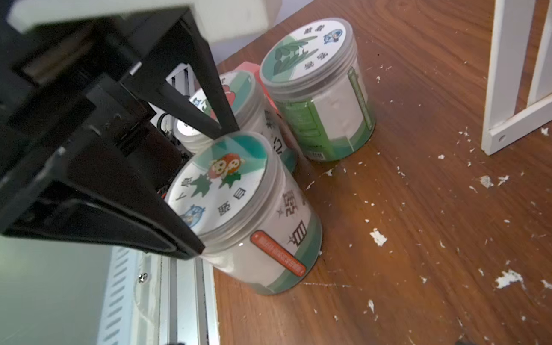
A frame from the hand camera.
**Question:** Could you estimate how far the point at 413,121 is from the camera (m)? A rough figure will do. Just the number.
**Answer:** 0.27

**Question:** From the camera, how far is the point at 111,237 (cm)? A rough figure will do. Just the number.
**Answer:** 15

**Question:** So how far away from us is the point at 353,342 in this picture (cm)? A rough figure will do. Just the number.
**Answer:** 18

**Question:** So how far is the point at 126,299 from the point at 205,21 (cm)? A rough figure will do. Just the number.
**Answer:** 31

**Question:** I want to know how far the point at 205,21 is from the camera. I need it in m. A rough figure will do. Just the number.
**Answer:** 0.12

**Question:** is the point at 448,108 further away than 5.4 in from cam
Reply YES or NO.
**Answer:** YES

